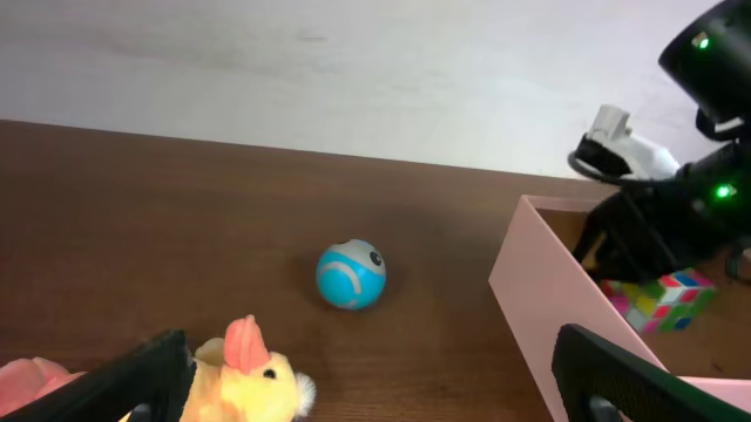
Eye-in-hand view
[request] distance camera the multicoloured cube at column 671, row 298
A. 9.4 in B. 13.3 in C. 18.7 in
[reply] B
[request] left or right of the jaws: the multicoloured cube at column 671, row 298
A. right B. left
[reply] A
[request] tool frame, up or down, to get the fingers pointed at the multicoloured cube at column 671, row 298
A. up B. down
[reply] B
